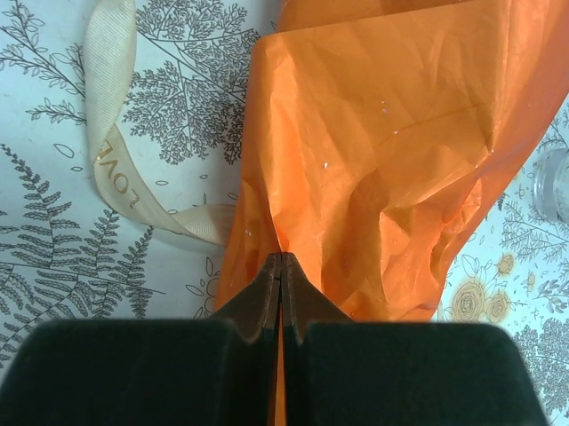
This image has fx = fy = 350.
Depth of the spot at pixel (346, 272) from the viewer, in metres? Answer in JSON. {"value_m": 0.156}
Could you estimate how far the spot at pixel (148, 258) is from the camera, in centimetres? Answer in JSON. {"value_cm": 17.4}
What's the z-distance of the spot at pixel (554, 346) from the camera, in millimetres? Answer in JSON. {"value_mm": 352}
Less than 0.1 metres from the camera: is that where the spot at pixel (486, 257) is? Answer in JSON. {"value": false}
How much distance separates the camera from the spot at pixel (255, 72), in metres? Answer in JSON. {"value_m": 0.140}
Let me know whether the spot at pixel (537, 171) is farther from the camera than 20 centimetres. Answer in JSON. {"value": true}
